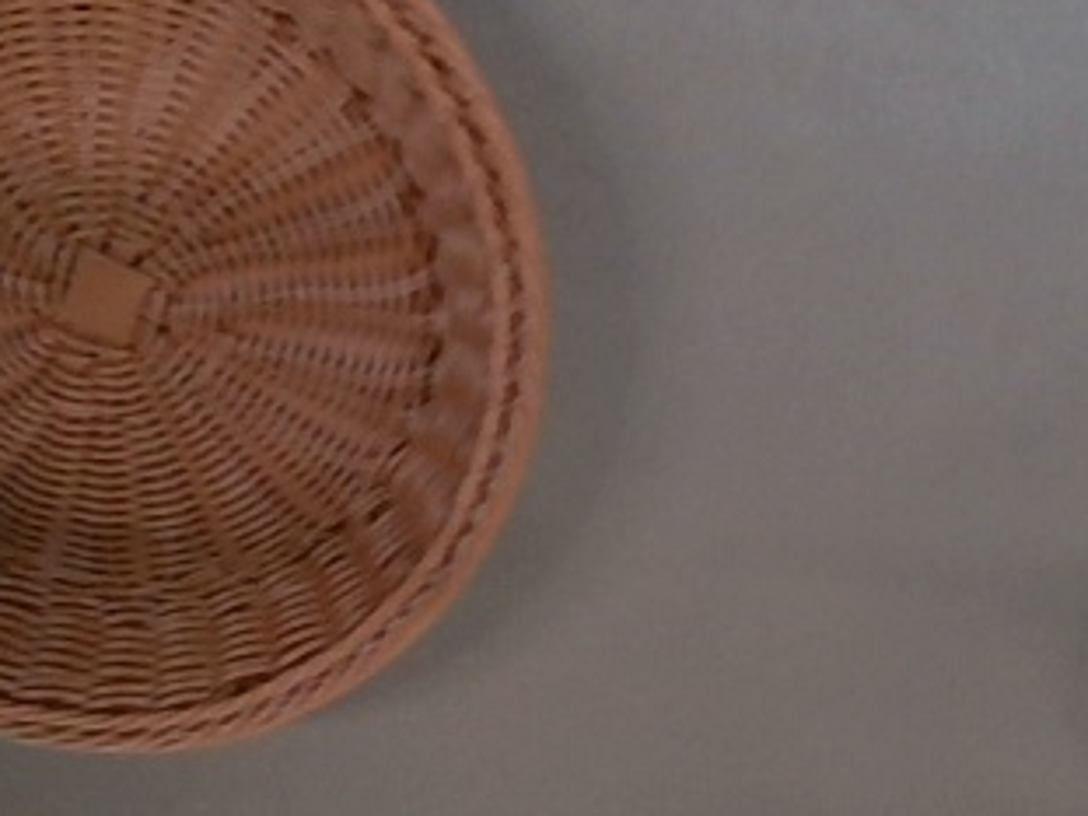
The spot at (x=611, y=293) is 0.0 centimetres above the tabletop.
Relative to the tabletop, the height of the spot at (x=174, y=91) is 1.7 centimetres.
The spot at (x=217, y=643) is 3.4 centimetres above the tabletop.
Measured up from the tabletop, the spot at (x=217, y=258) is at 1.7 centimetres.
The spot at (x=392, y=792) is 0.0 centimetres above the tabletop.
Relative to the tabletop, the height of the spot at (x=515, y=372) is 5.8 centimetres.
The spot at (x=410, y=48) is 5.8 centimetres above the tabletop.
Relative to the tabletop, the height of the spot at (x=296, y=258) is 1.6 centimetres.
